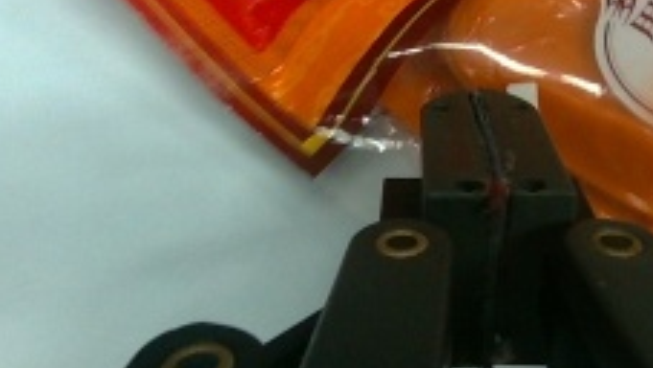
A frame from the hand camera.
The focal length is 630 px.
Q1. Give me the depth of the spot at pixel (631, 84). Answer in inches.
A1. 3.7 inches

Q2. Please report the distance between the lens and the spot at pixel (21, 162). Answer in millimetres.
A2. 131 millimetres

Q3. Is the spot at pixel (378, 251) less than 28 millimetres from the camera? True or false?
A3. False

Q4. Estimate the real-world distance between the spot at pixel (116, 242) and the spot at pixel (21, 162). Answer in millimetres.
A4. 26 millimetres

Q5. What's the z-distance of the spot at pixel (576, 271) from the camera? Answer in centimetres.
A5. 6.6 centimetres

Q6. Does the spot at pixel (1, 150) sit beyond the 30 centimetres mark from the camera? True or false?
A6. False

